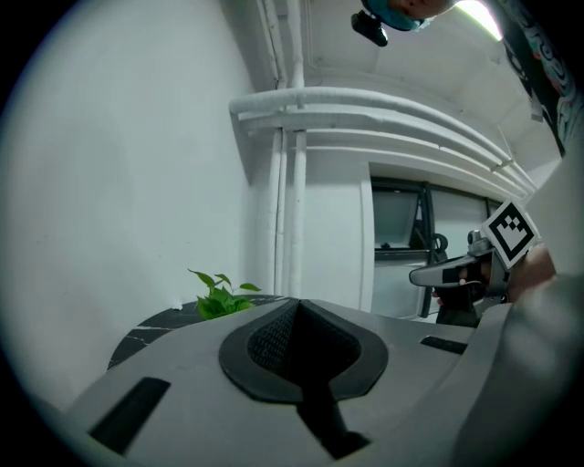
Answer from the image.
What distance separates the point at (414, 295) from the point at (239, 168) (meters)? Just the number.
2.309
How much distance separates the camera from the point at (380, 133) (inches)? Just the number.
38.7
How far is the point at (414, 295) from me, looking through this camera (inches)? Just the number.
50.3
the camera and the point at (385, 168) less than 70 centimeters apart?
no
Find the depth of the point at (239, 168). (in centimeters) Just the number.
103.1
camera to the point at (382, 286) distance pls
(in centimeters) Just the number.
131.8
